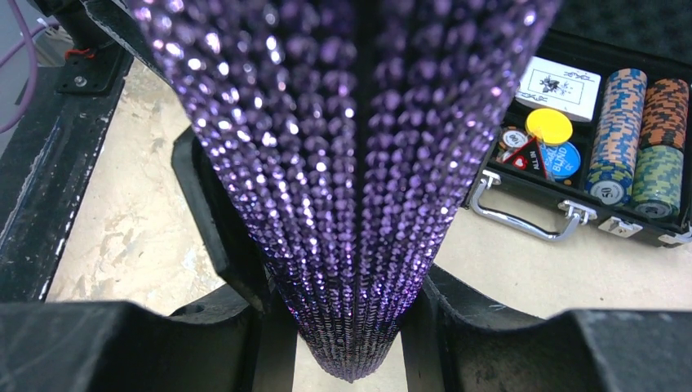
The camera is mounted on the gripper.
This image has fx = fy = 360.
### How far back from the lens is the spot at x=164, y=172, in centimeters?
41.4 centimeters

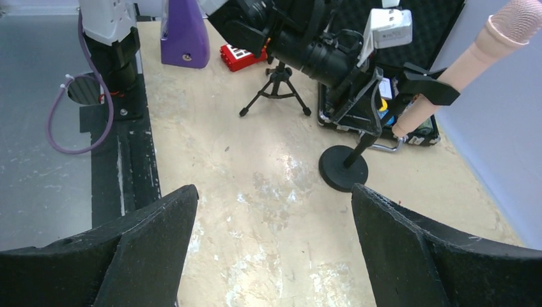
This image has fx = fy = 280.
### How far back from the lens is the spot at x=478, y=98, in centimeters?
65.9 centimeters

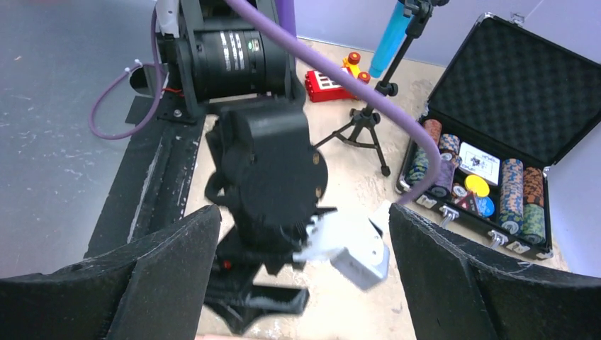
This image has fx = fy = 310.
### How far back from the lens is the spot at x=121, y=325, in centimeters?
7.2 centimeters

